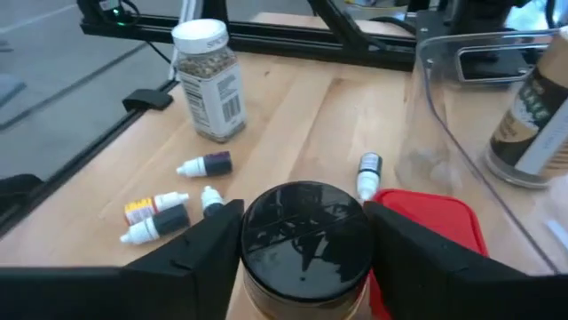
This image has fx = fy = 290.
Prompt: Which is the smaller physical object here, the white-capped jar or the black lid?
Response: black lid

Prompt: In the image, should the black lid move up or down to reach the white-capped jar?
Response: up

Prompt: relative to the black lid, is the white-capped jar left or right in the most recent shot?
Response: left

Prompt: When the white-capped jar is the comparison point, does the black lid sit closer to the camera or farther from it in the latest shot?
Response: closer

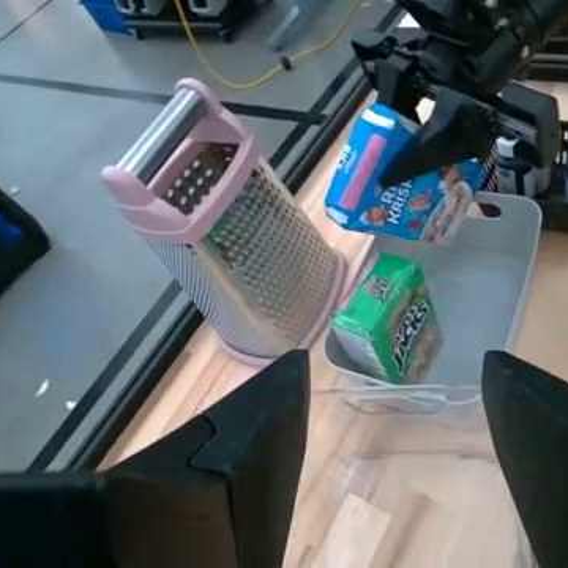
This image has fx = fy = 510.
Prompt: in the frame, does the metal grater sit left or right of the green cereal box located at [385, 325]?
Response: left

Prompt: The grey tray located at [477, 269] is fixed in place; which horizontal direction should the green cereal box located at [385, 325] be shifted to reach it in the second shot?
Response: right

